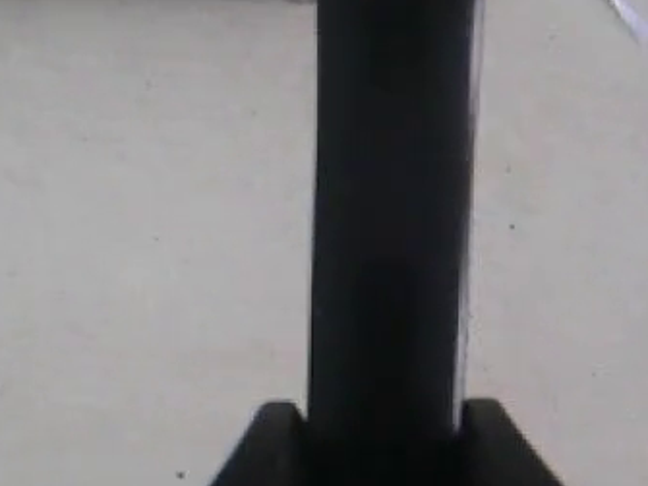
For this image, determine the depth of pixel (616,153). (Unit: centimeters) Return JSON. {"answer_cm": 19.0}
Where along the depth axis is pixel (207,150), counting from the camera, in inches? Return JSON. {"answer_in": 8.0}
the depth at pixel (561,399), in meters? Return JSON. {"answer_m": 0.200}
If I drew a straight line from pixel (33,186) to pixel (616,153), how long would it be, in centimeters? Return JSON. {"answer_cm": 12.4}
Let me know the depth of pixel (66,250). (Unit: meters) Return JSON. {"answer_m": 0.213}
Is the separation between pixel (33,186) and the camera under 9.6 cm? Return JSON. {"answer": false}
